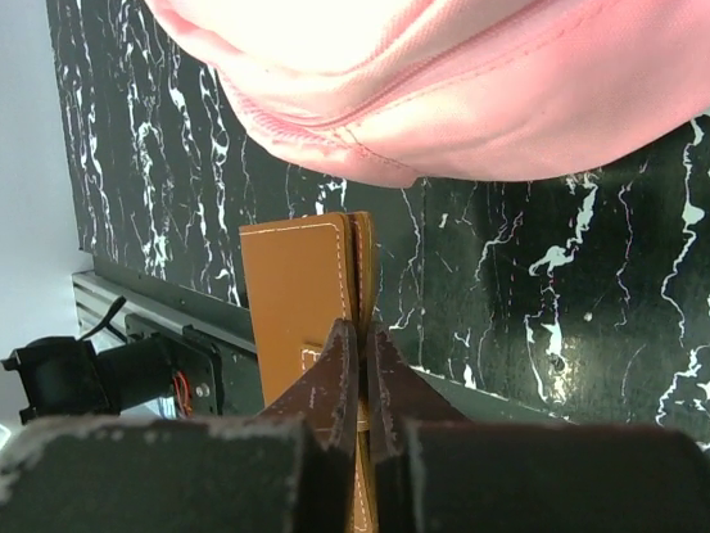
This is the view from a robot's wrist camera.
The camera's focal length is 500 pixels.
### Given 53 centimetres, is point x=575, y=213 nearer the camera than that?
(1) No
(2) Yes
2

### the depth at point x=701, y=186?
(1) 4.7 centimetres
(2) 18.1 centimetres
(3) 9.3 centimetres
2

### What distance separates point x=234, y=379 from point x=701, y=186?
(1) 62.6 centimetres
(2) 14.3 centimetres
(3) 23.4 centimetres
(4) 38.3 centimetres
4

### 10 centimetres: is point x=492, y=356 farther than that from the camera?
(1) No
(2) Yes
2

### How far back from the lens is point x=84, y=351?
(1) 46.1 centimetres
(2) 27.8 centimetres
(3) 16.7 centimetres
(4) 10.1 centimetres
1

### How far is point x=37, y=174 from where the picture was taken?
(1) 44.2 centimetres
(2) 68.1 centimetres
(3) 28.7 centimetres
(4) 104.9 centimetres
2

